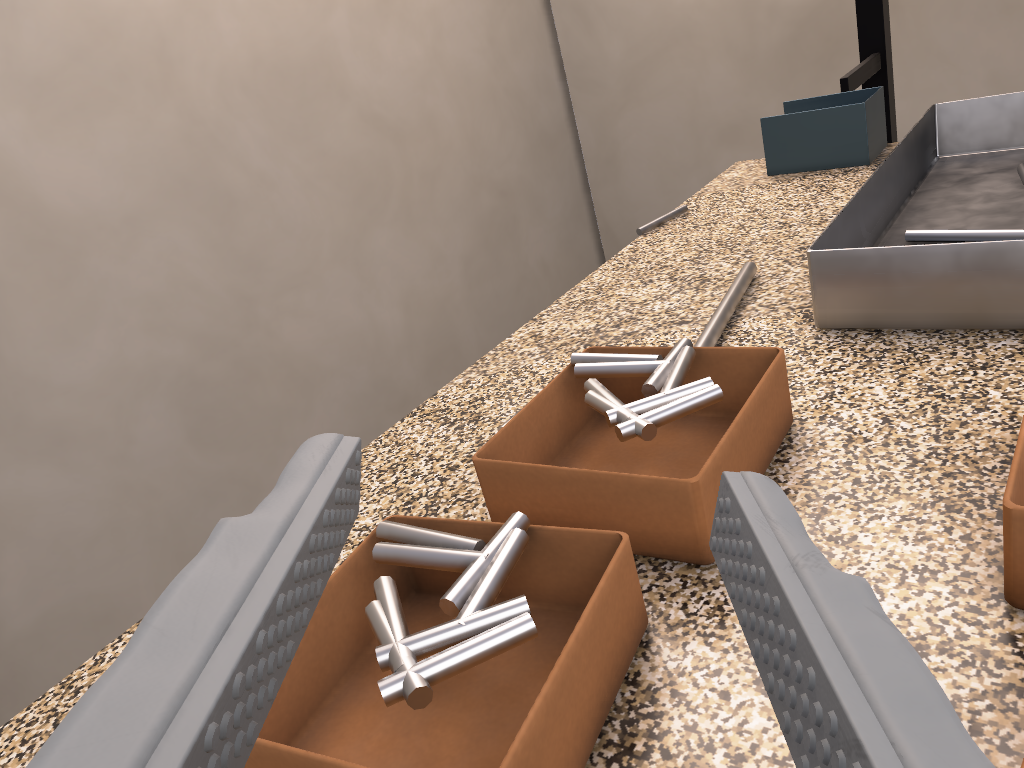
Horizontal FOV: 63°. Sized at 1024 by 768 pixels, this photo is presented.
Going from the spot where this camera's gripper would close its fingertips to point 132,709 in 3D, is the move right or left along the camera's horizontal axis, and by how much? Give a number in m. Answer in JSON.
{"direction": "left", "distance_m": 0.045}

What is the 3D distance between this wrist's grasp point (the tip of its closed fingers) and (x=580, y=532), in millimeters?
512

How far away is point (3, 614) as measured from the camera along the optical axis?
6.442 ft

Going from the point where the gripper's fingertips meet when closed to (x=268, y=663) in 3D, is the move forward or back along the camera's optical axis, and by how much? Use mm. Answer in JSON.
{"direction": "back", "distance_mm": 57}

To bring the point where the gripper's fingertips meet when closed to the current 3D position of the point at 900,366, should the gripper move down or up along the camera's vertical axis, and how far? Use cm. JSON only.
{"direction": "up", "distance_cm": 4.2}

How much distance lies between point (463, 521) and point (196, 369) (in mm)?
1829

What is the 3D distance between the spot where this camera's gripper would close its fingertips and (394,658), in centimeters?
44.1

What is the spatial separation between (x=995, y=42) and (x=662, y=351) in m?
2.558

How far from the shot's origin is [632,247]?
1650 mm

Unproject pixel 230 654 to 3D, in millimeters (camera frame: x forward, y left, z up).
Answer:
(98, 33, -32)

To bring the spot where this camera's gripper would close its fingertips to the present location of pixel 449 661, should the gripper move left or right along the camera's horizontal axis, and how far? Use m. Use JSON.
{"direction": "left", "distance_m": 0.047}

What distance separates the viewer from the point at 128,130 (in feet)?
7.059

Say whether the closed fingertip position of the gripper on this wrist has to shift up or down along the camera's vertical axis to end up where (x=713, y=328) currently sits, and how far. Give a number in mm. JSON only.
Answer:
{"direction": "up", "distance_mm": 97}

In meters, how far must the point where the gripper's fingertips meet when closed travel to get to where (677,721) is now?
0.485

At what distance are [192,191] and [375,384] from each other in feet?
2.929

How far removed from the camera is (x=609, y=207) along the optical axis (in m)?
3.878

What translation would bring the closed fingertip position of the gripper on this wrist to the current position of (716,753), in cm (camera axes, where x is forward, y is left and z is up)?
(38.8, -13.1, -22.5)

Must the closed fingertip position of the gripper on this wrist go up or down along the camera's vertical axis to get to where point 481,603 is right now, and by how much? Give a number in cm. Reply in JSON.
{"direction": "down", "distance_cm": 13.6}

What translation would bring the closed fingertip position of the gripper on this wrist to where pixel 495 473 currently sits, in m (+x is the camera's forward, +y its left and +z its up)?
(0.646, 0.021, -0.066)

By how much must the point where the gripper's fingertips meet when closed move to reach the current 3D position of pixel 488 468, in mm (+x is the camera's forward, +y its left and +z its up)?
(648, 28, -61)
